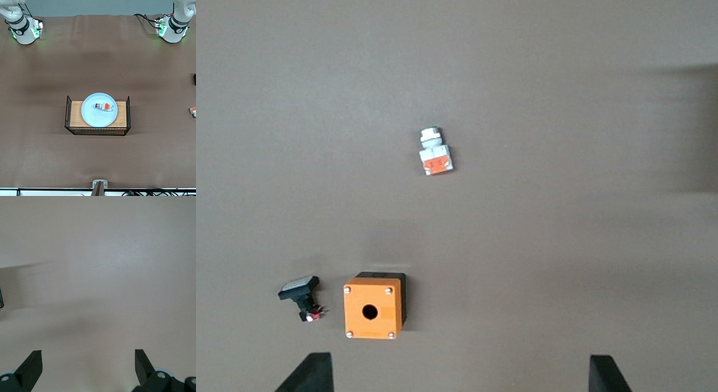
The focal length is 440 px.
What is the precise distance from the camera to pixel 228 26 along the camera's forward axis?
0.642 meters

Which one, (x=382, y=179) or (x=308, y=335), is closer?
(x=382, y=179)

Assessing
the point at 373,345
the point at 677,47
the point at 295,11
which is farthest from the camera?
the point at 373,345

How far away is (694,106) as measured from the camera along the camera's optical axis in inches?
22.75

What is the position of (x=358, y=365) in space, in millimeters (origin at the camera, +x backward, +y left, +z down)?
(-678, 154, 265)

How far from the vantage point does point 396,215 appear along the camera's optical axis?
2.112 feet

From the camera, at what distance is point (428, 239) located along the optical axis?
2.108ft

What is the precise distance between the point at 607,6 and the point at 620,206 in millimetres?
271

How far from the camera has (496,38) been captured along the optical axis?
1.967 ft

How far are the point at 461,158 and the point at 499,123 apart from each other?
7.4cm

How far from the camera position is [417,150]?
630mm

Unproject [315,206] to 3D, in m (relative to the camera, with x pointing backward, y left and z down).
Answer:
(-0.656, 0.207, 0.016)

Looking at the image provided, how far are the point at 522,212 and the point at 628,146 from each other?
175 millimetres

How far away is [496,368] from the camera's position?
65.2 centimetres

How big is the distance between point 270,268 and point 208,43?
0.335m

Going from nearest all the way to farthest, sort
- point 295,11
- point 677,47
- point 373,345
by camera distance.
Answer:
1. point 677,47
2. point 295,11
3. point 373,345

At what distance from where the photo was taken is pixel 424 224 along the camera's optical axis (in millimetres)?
640

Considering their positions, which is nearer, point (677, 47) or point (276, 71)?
point (677, 47)

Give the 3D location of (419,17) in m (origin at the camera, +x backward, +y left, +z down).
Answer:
(-0.609, 0.051, -0.244)

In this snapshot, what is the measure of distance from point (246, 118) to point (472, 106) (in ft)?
1.074

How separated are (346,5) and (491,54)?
0.696ft

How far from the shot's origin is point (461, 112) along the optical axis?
0.616m

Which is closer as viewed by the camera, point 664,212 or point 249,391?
point 664,212
